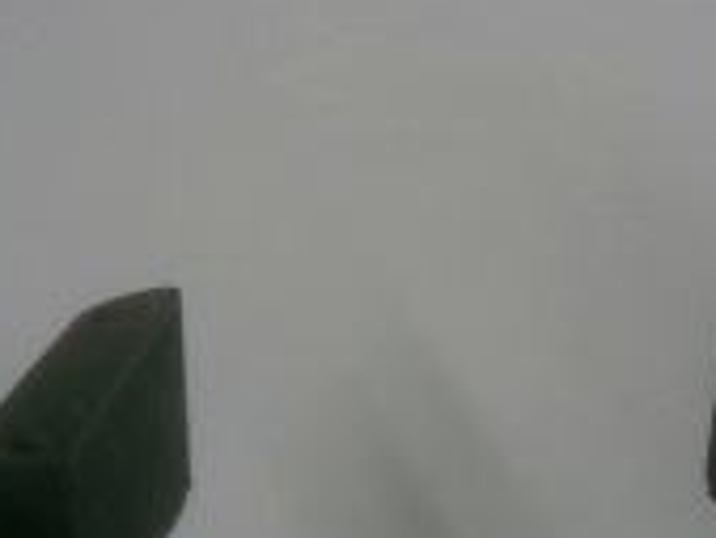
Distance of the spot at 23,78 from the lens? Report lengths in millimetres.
The depth is 225 millimetres.
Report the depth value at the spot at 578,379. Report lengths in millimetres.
It's roughly 181 millimetres from the lens.
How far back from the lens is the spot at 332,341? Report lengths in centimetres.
I'd say 18.7 centimetres.
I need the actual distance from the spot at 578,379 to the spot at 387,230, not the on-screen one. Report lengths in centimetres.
Somewhere around 5.1 centimetres.
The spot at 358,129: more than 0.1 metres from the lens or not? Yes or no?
Yes.
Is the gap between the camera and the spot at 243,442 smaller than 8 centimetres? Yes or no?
No.
